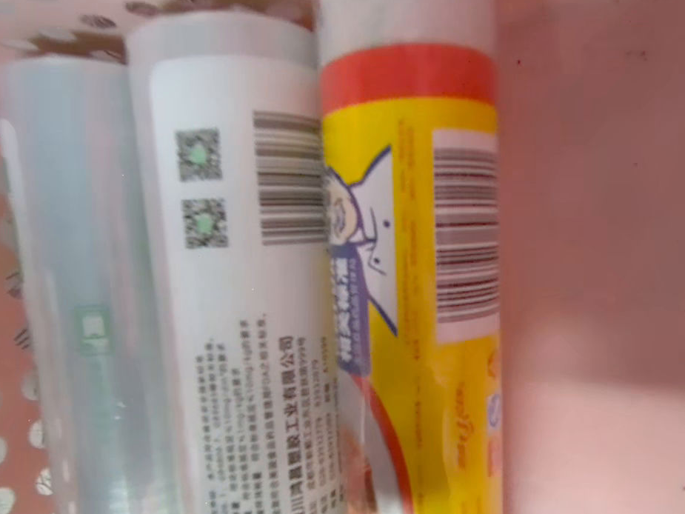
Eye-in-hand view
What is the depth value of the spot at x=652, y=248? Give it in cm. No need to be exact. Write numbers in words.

Twelve centimetres.

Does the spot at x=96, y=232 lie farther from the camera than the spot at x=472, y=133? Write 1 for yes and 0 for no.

1

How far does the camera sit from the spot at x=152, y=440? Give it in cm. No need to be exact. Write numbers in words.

Fourteen centimetres.

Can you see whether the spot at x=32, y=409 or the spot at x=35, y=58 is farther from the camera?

The spot at x=32, y=409.

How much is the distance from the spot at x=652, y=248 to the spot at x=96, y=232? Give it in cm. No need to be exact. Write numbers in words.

Fourteen centimetres.

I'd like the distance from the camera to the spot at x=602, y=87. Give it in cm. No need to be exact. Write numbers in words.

Twelve centimetres.

